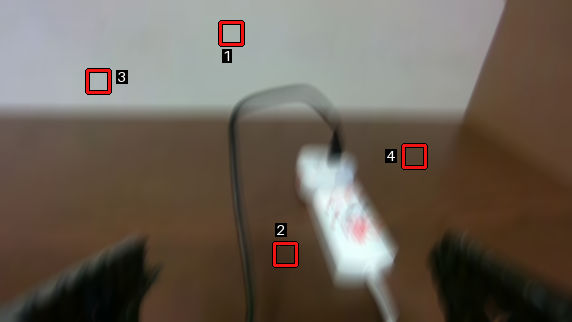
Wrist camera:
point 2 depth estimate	305 millimeters.
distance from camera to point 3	539 millimeters.
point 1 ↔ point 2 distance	415 millimeters.
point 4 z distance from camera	507 millimeters.
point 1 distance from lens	534 millimeters.
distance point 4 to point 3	594 millimeters.
